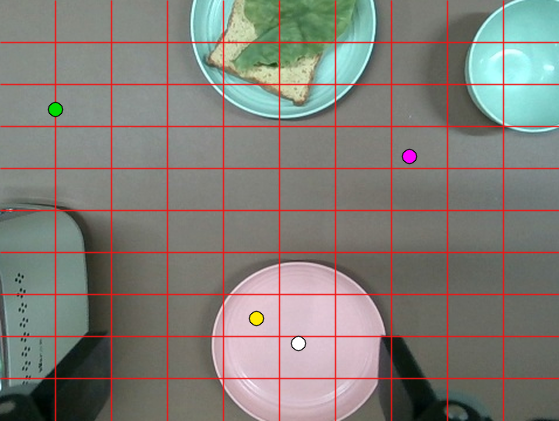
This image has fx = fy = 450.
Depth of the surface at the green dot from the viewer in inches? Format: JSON {"result_in": 20.3}
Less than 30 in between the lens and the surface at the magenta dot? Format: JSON {"result": true}
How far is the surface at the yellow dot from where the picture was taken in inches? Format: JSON {"result_in": 21.4}
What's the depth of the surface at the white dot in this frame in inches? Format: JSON {"result_in": 21.6}
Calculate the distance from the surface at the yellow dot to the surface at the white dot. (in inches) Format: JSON {"result_in": 2.3}
